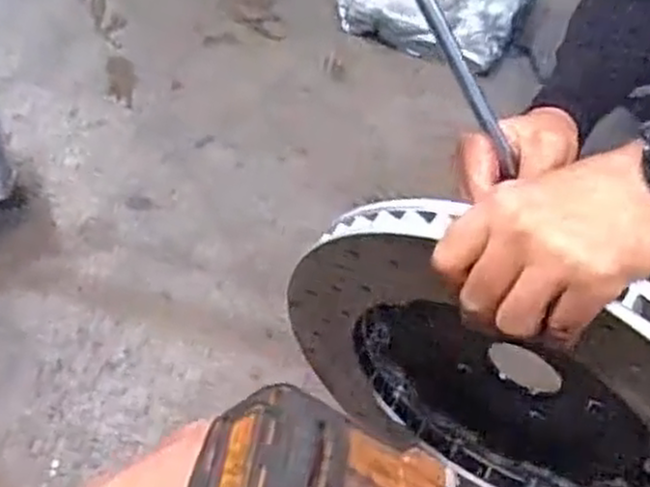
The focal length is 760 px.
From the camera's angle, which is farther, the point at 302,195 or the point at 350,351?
the point at 302,195

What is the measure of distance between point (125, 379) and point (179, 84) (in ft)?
1.43

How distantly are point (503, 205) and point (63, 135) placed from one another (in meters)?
0.74

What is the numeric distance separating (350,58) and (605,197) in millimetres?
727

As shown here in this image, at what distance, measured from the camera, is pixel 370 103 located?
1.02 meters

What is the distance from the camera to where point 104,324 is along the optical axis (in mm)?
841

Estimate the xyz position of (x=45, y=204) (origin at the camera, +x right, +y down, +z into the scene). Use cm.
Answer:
(-32.7, -4.6, 92.4)

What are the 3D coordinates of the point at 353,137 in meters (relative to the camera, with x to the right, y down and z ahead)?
(0.038, -0.137, 0.987)

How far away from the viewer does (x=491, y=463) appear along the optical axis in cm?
66.0

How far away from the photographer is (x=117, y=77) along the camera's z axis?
1.06 metres

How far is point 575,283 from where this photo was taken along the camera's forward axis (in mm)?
381

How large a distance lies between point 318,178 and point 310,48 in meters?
0.23

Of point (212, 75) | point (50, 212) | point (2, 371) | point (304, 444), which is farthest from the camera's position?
point (212, 75)

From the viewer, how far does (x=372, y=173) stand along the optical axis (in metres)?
0.95

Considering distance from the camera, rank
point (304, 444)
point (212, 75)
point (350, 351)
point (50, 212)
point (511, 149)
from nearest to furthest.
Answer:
point (304, 444) < point (511, 149) < point (350, 351) < point (50, 212) < point (212, 75)

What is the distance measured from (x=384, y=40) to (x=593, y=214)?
0.75 meters

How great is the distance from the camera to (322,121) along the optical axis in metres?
1.01

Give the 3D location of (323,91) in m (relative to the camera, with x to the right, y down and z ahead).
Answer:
(-0.002, -0.206, 1.037)

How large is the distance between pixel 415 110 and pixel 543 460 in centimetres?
52.3

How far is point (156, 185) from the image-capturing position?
0.95m

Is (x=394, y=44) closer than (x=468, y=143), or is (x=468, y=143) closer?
(x=468, y=143)

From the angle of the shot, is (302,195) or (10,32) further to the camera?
(10,32)

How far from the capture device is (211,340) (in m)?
0.83
